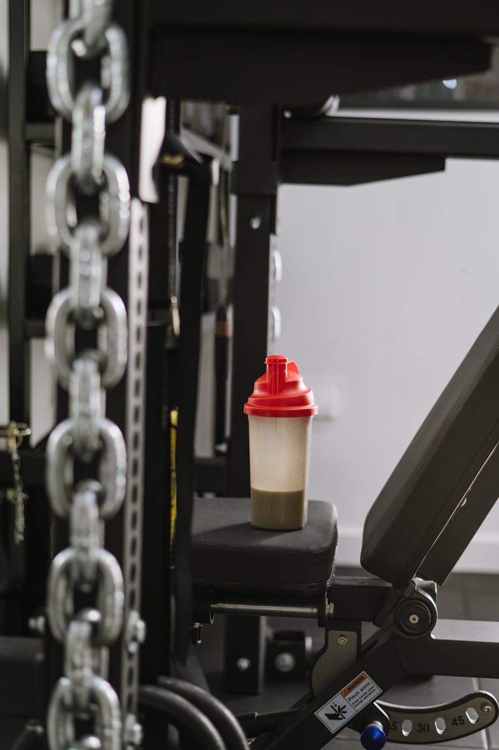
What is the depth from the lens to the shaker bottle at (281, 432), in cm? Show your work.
Edges: (281, 355), (281, 531)
Actual span across the view: about 22.1 cm
Span in the image = 531 - 355 = 176 px
Focal length: about 1830 px
Distance = focal length * actual span / span in the image = 1830 * 22.1 / 176 = 229.8 cm
